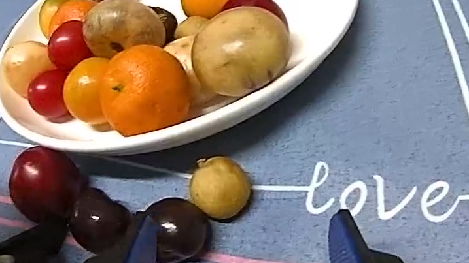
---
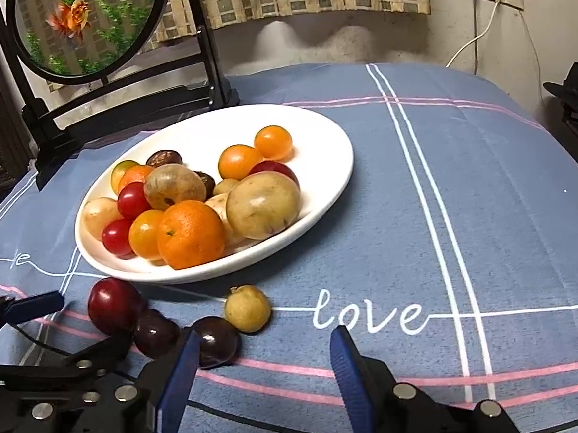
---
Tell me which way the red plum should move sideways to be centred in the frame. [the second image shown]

Right

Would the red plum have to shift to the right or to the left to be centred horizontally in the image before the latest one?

Right

